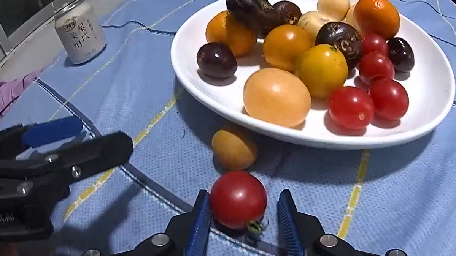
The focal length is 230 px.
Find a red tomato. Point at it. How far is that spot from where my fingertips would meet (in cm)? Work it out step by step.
Where the fingertips would meet: pixel (247, 202), depth ≈ 12.9 cm
Red tomato: pixel (239, 198), depth ≈ 10.9 cm
Ahead = object depth - fingertip depth = 10.9 - 12.9 = -2.0 cm
Right of the fingertips ≈ -0.4 cm
Down from the fingertips ≈ -0.8 cm
Straight-line distance = sqrt(ahead^2 + right^2 + down^2) = sqrt((-2.0)^2 + (-0.4)^2 + (-0.8)^2) = 2.2 cm
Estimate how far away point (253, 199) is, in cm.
10.9
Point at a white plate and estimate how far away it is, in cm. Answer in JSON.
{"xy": [431, 83], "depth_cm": 14.8}
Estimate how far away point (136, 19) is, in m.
0.328
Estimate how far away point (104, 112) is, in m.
0.182
